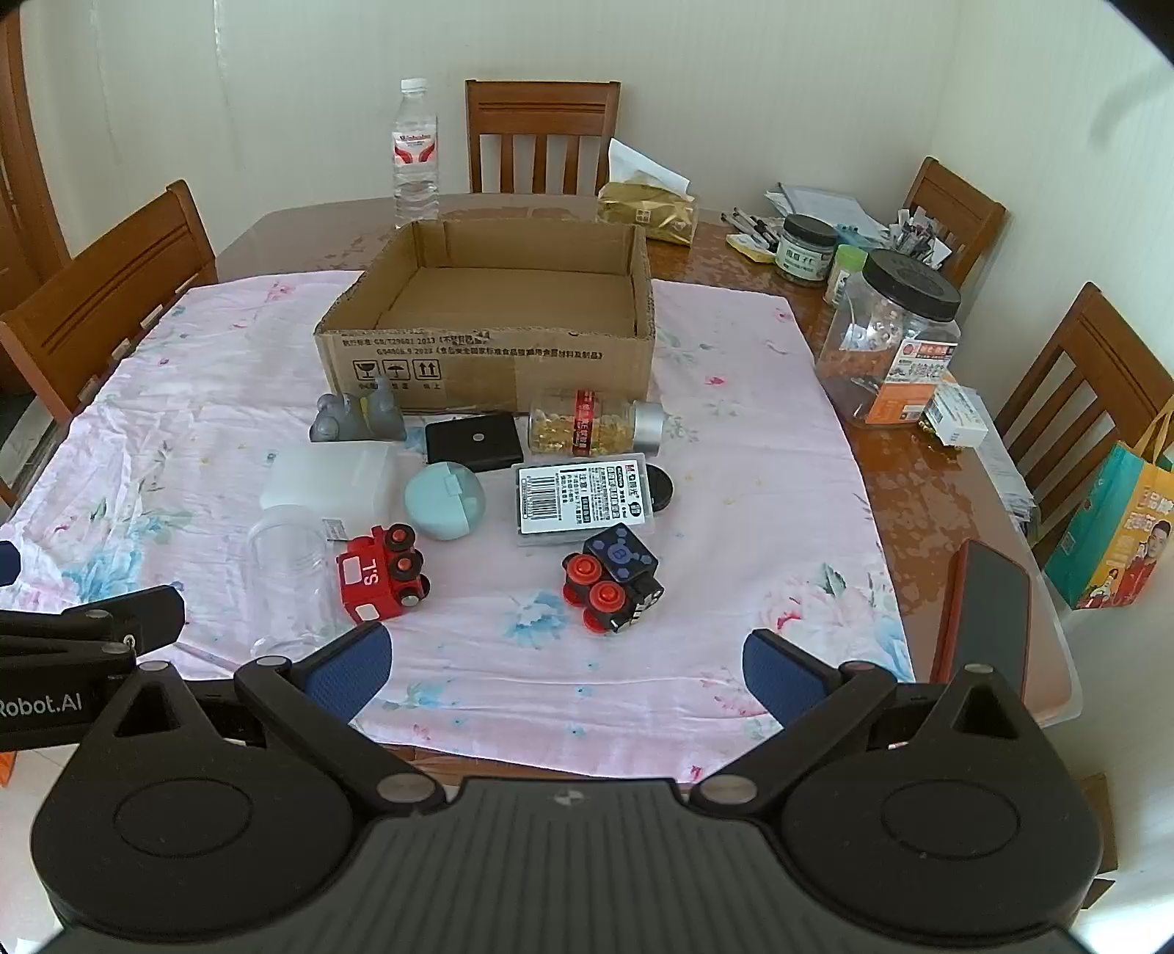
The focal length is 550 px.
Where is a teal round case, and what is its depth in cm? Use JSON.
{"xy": [445, 503], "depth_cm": 33.8}
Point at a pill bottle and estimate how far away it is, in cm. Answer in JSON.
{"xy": [595, 426], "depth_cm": 36.6}
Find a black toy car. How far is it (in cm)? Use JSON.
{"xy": [613, 588], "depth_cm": 29.4}
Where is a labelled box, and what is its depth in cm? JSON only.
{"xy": [584, 500], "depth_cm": 34.5}
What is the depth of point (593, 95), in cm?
108.0
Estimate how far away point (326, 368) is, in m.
0.38
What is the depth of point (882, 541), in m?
0.36
